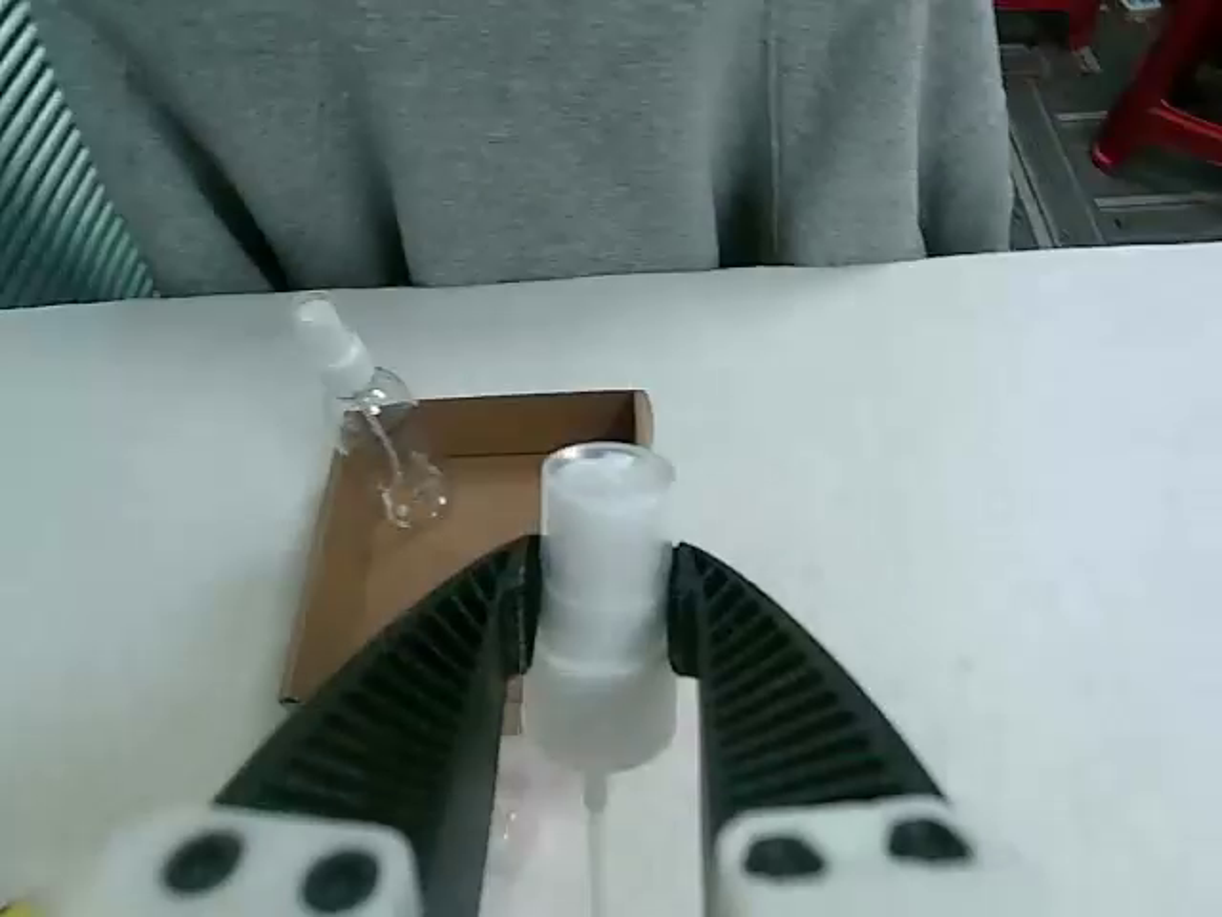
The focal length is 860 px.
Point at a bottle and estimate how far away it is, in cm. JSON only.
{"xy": [375, 405], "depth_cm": 38.7}
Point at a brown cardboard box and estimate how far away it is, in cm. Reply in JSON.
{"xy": [371, 572], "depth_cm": 43.8}
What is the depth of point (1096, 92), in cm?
163.4
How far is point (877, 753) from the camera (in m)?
0.09
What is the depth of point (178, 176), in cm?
51.1
